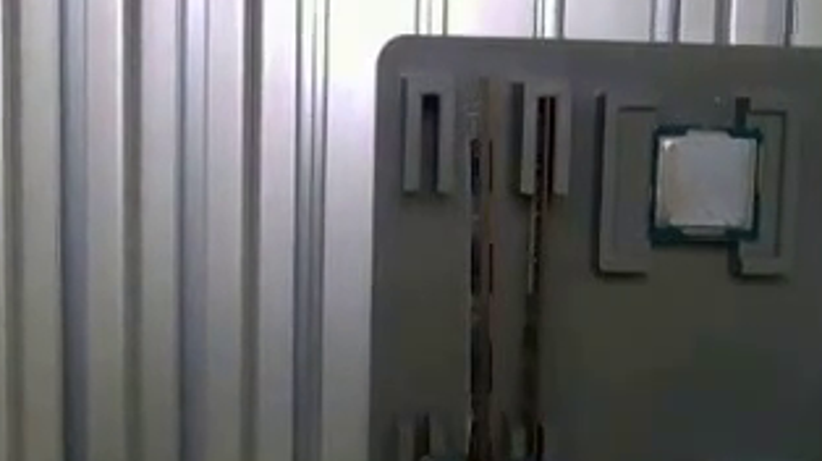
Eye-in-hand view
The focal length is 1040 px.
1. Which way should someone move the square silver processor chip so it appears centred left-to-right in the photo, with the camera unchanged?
Left
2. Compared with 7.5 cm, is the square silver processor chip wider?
No
